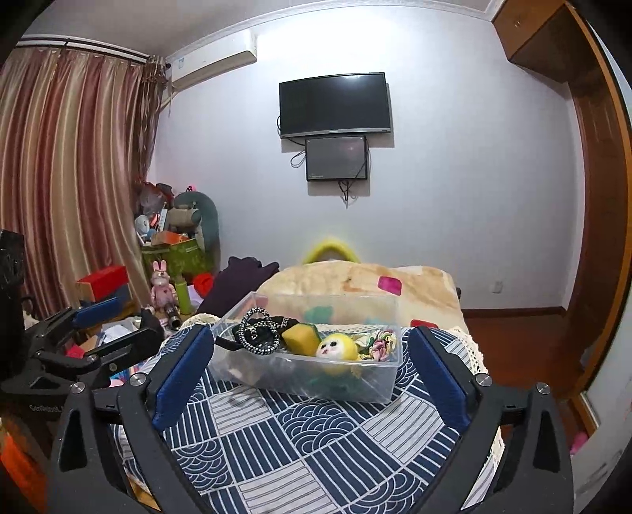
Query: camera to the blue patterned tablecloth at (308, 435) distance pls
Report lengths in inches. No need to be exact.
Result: 7 inches
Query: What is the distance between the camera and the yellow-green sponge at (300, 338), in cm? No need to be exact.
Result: 24 centimetres
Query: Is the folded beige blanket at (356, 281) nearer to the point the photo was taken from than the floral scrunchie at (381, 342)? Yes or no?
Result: no
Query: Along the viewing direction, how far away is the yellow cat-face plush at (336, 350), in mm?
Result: 215 millimetres
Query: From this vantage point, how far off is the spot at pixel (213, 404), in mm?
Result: 225 millimetres
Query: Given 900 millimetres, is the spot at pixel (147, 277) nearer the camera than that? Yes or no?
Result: no
